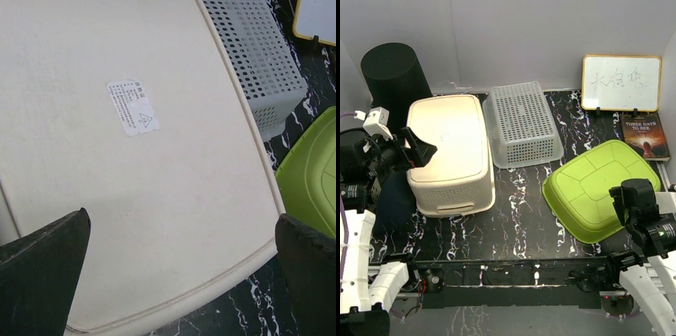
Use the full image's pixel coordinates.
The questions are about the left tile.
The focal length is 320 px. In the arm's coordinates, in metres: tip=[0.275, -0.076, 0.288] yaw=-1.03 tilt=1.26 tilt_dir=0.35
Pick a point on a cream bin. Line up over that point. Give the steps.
Cream bin: at (100, 145)
Spot straight below the gripper: (122, 238)
Gap right in the image: about -0.022 m
Gap up in the image: about 0.067 m
Image right, in the arm's axes = (cos(yaw), sin(yaw)) = (cos(-1.03), sin(-1.03)) = (0.515, -0.857)
Image up, in the arm's axes = (-sin(yaw), cos(yaw)) = (0.857, 0.515)
Move = gap right * image right + gap up * image up = -0.022 * (0.515, -0.857) + 0.067 * (0.857, 0.515) = (0.046, 0.053) m
Goal = tip + move = (0.275, -0.076) + (0.046, 0.053) = (0.321, -0.023) m
Distance to move = sqrt(0.046^2 + 0.053^2) = 0.070 m
Lined up already (within 0.02 m)? 0.070 >= 0.02, so no
